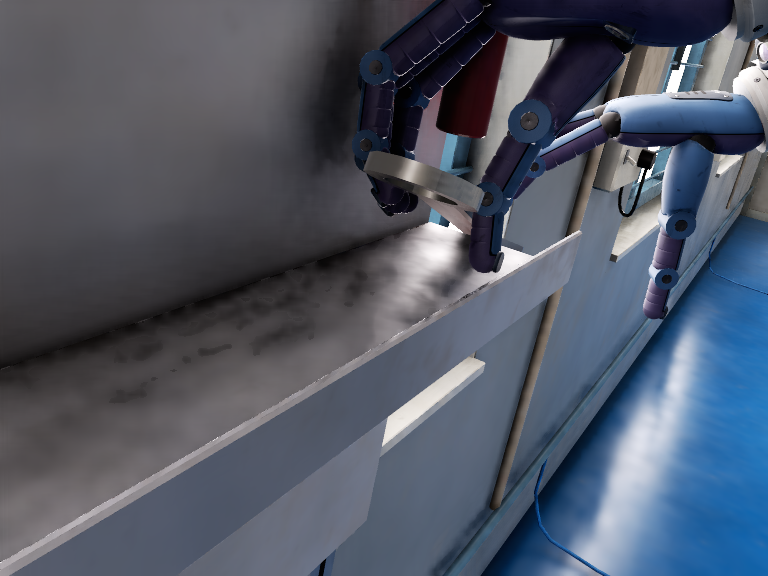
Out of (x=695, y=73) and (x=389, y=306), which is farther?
(x=695, y=73)

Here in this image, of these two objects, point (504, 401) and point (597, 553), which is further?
point (597, 553)

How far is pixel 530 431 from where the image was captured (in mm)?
1844

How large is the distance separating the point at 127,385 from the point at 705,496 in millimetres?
2587

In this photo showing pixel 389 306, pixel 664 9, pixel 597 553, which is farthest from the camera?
pixel 597 553

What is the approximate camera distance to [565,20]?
313 mm

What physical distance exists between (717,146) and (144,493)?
0.44 metres

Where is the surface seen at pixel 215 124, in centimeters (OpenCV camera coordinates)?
(-6.8, -6.6, 29.3)

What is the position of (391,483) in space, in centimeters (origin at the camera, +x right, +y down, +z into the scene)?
(1.1, 28.9, 107.5)

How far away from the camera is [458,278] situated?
40.6cm

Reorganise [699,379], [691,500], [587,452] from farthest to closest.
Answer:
[699,379] → [587,452] → [691,500]

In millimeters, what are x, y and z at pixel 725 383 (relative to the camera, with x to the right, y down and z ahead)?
(1572, 440, 3353)

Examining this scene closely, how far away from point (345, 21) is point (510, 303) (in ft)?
0.52

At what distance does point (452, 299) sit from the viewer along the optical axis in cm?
37.4

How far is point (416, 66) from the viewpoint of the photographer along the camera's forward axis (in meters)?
0.34

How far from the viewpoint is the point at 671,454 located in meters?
2.67

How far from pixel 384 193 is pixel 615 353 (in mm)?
2581

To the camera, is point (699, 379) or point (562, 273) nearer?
point (562, 273)

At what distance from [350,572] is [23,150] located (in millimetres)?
945

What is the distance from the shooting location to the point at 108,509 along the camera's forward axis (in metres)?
0.16

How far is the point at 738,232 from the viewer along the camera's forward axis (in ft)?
21.19

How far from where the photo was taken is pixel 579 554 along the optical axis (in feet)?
6.78

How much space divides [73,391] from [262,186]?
132mm
